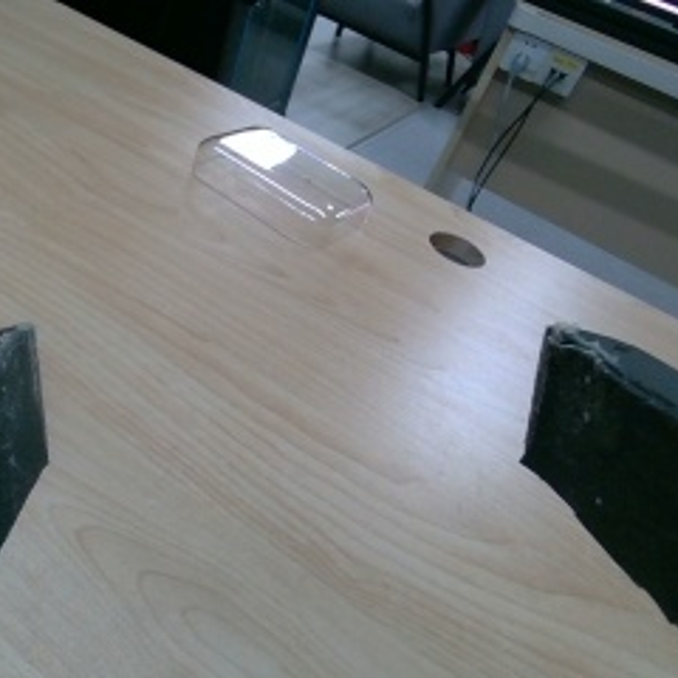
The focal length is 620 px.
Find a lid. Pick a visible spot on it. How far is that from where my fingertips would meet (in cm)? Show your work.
Where the fingertips would meet: pixel (301, 374), depth ≈ 11.2 cm
Lid: pixel (286, 176), depth ≈ 46.6 cm
Forward = object depth − fingertip depth = 46.6 − 11.2 = 35.4 cm
Right of the fingertips ≈ 1.7 cm
Down from the fingertips ≈ -12.9 cm
Total distance = √(forward² + right² + down²) = √(35.4² + 1.7² + (-12.9)²) = 37.7 cm
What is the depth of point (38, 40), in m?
0.62
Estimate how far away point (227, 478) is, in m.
0.27
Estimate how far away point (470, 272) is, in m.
0.47
